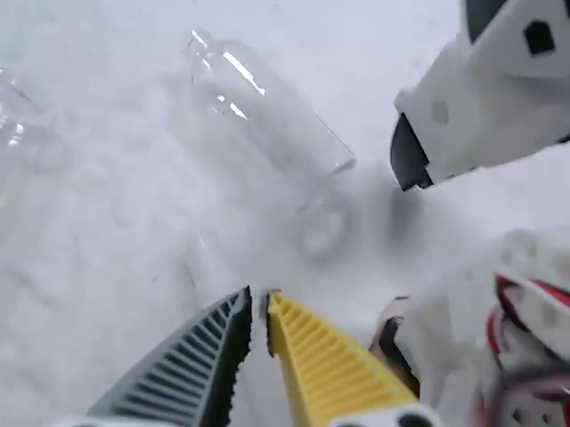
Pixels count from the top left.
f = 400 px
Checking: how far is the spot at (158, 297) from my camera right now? 191 mm from the camera.
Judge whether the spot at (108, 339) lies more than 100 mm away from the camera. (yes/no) Yes.
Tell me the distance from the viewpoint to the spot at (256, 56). Approximately 249 mm.
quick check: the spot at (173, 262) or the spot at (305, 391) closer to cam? The spot at (305, 391) is closer.
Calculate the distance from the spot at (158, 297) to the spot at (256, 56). About 155 mm apart.
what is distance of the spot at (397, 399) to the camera It's roughly 82 mm from the lens.
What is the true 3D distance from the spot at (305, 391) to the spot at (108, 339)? I'd say 127 mm.
